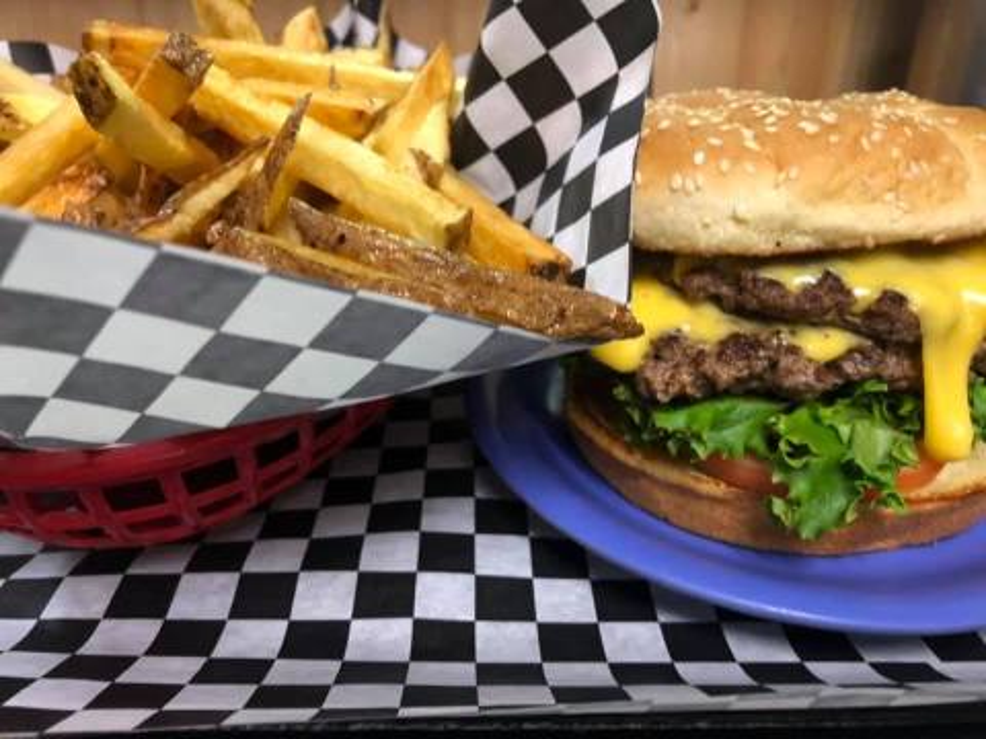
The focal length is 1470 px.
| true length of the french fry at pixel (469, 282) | 8.4 cm |
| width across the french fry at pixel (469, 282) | 1.2 cm |
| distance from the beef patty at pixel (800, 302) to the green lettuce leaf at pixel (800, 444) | 3.8 cm |
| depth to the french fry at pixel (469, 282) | 34.7 cm |
